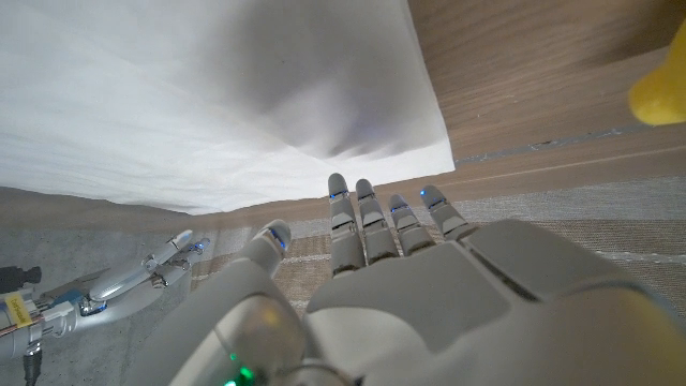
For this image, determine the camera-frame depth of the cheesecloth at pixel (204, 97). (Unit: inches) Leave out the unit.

5.4

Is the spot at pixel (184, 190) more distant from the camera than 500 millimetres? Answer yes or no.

no

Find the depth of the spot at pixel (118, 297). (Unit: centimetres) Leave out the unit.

31.9

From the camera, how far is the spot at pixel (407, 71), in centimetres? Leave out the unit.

12.5

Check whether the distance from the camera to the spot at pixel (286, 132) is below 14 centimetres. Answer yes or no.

no

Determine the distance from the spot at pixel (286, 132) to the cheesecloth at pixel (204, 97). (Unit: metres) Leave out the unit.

0.058

